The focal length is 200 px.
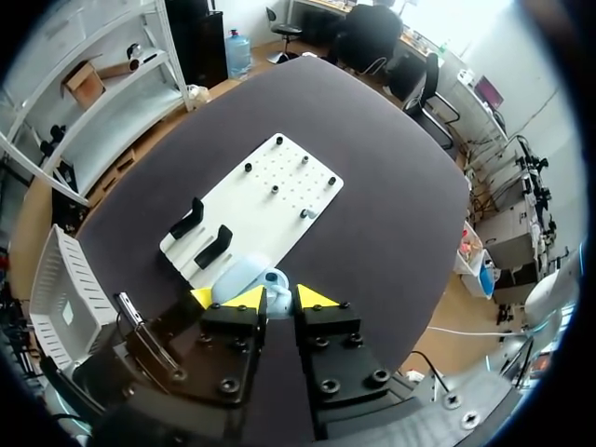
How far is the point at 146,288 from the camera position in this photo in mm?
251

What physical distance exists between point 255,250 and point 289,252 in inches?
2.02

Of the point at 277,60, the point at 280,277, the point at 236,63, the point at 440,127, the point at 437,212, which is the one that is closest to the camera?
the point at 280,277

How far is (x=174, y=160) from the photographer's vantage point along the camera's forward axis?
1.057 ft

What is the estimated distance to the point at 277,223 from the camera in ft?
0.993

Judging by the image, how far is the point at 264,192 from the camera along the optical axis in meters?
0.315

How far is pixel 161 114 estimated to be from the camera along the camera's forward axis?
42.02 inches

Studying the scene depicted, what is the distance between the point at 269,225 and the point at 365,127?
32.3 centimetres

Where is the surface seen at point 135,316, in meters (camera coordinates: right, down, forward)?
(-0.122, 0.080, 0.108)

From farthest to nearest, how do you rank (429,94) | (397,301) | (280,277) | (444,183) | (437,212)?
(429,94) → (444,183) → (437,212) → (397,301) → (280,277)

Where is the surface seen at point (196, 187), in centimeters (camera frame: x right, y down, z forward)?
(-15.5, -5.1, 31.2)

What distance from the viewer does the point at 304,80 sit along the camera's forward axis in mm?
431

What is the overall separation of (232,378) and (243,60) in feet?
6.464

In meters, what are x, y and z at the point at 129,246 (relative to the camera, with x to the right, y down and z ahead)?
(-0.278, 0.052, 0.266)

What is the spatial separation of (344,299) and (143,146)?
5.214 feet

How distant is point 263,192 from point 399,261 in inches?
10.79

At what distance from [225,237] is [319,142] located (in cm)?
25.5

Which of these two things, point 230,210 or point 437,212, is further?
point 437,212

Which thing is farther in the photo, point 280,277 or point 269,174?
point 269,174

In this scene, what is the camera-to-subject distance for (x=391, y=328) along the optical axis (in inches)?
10.93

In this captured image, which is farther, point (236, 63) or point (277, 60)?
point (277, 60)

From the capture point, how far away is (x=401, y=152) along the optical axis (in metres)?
0.395

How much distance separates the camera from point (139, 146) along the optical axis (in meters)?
1.128
